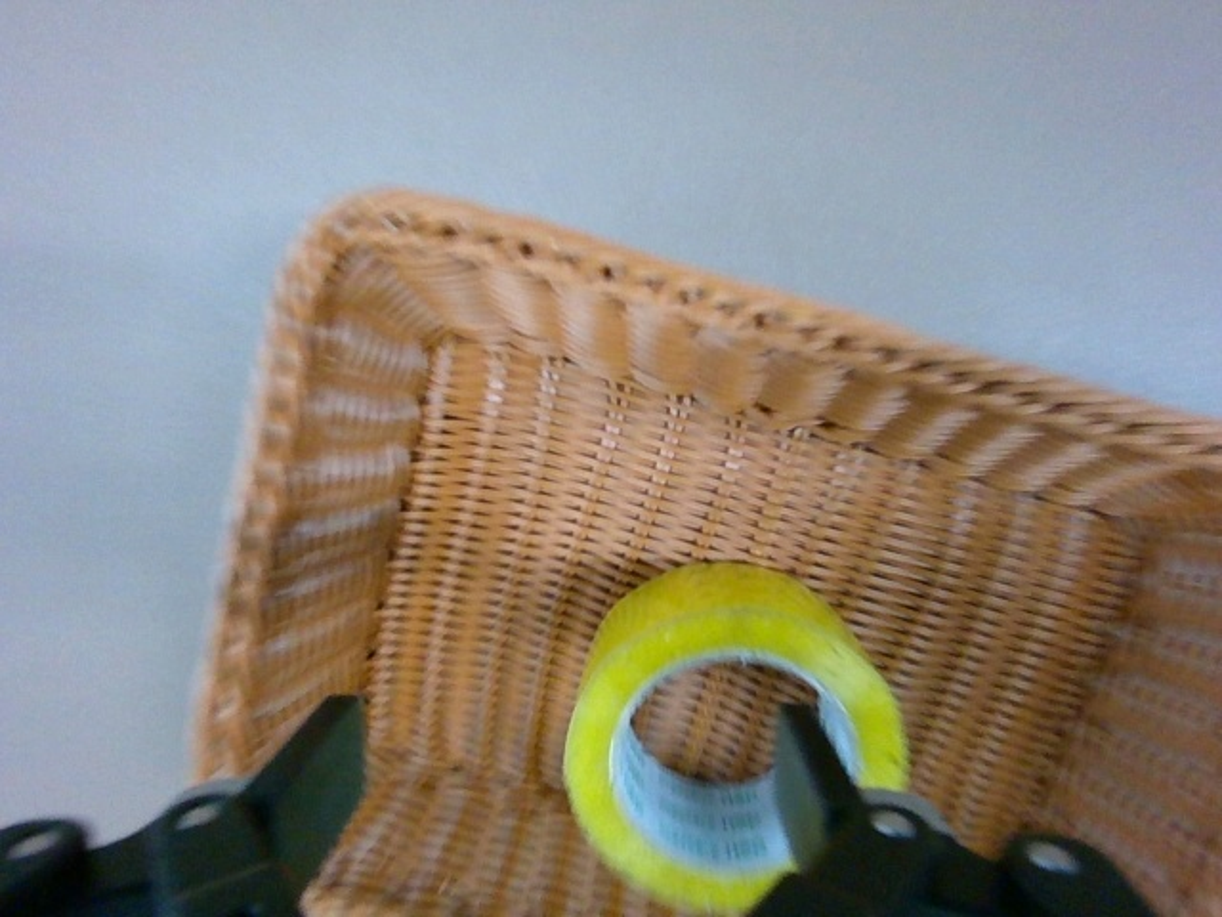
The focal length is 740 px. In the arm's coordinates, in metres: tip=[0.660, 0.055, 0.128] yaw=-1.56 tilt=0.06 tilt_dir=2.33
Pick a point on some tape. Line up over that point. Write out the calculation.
Tape: at (701, 845)
Going straight down, the gripper lands at: (604, 584)
Gap right in the picture ≈ 0.035 m
Gap up in the picture ≈ -0.086 m
Picture right, in the arm's axes = (cos(yaw), sin(yaw)) = (cos(-1.56), sin(-1.56)) = (0.011, -1.000)
Picture up, in the arm's axes = (-sin(yaw), cos(yaw)) = (1.000, 0.011)
Move = gap right × picture right + gap up × picture up = 0.035 × (0.011, -1.000) + (-0.086) × (1.000, 0.011) = (-0.086, -0.036) m
Goal = tip + move = (0.660, 0.055) + (-0.086, -0.036) = (0.574, 0.019) m
Distance to move = √((-0.086)² + (-0.036)²) = 0.093 m
Lined up to begin with (within 0.02 m)? 0.093 ≥ 0.02, so no
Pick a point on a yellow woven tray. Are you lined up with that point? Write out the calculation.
Yellow woven tray: at (520, 419)
Going straight down, the gripper lands at: (604, 584)
Gap right in the picture ≈ -0.030 m
Gap up in the picture ≈ 0.065 m
Picture right, in the arm's axes = (cos(yaw), sin(yaw)) = (cos(-1.56), sin(-1.56)) = (0.011, -1.000)
Picture up, in the arm's axes = (-sin(yaw), cos(yaw)) = (1.000, 0.011)
Move = gap right × picture right + gap up × picture up = -0.030 × (0.011, -1.000) + 0.065 × (1.000, 0.011) = (0.065, 0.031) m
Goal = tip + move = (0.660, 0.055) + (0.065, 0.031) = (0.725, 0.086) m
Distance to move = √(0.065² + 0.031²) = 0.072 m
Lined up (within 0.02 m)? 0.072 ≥ 0.02, so no
